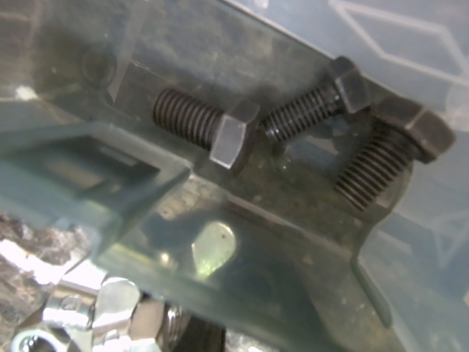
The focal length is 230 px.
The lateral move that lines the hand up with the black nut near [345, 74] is 0.03 m right.
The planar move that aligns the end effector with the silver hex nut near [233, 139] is 0.00 m left and 0.06 m up.
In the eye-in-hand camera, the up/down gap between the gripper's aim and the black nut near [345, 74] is 0.08 m up.
